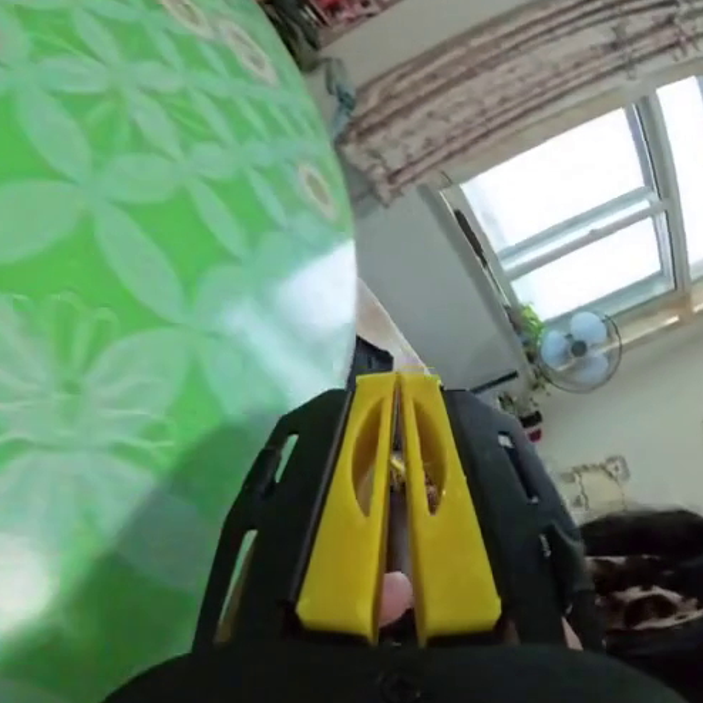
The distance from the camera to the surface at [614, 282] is 311 cm.
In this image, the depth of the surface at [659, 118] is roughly 206 cm.
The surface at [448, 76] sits 177 cm from the camera.
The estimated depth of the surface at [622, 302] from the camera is 314 cm.
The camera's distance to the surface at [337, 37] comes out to 185 cm.
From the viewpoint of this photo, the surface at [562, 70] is 168 cm away.
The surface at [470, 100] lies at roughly 184 cm from the camera.
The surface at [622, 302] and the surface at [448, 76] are 260 cm apart.
